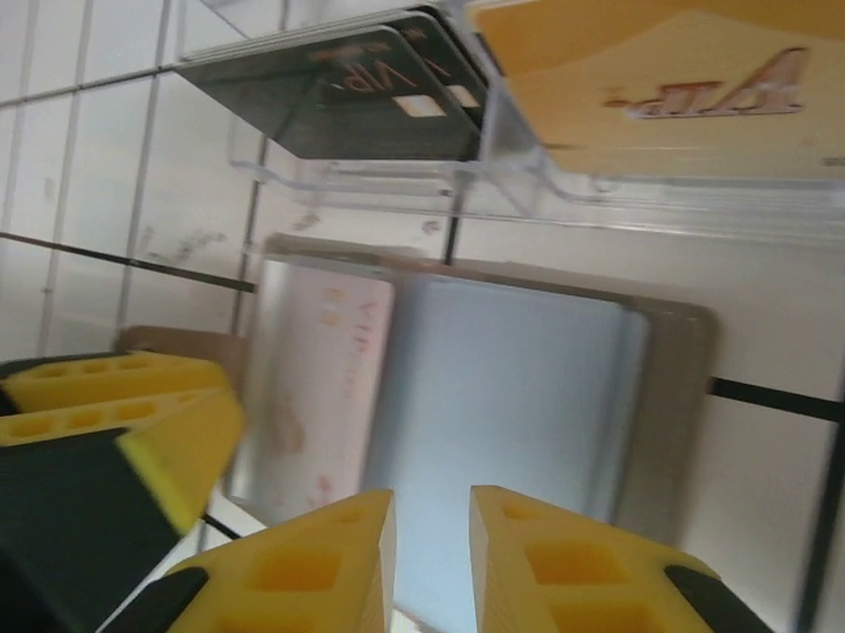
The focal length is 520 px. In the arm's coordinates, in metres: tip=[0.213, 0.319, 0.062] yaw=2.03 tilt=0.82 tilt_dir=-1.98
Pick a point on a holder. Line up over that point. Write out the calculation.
Holder: pixel (528, 396)
Where the gripper would land: (532, 478)
Error right in the image ≈ 0.000 m
Error up in the image ≈ 0.020 m
Image right, in the arm's axes = (cos(yaw), sin(yaw)) = (cos(2.03), sin(2.03)) = (-0.443, 0.896)
Image up, in the arm's axes = (-sin(yaw), cos(yaw)) = (-0.896, -0.443)
Move = error right × image right + error up × image up = 0.000 × (-0.443, 0.896) + 0.020 × (-0.896, -0.443) = (-0.018, -0.009) m
Goal = tip + move = (0.213, 0.319) + (-0.018, -0.009) = (0.195, 0.310) m
Length of the move = √((-0.018)² + (-0.009)²) = 0.02012 m
Lined up before the move (within 0.02 m)? 0.02012 ≥ 0.02, so no
